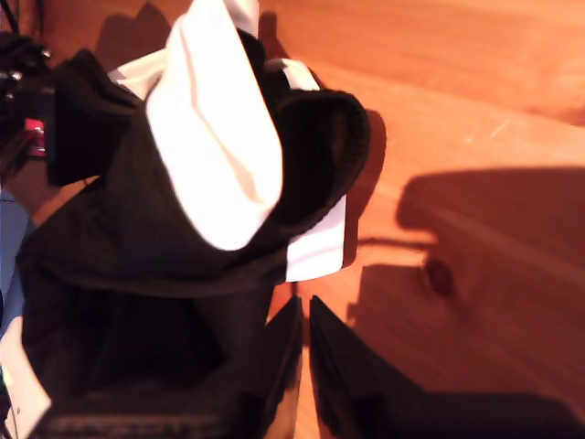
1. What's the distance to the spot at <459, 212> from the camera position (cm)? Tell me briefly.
From the viewpoint of this photo, the spot at <459, 212> is 18.7 centimetres away.
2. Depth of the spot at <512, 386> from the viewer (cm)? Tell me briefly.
The spot at <512, 386> appears at a camera distance of 16.7 centimetres.
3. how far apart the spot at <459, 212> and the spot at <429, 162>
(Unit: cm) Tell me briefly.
The estimated distance from the spot at <429, 162> to the spot at <459, 212> is 2.8 centimetres.
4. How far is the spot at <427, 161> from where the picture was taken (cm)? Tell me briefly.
The distance from the camera to the spot at <427, 161> is 19.8 centimetres.
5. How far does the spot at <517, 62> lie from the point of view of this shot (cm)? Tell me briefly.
Relative to the camera, the spot at <517, 62> sits at a depth of 17.9 centimetres.
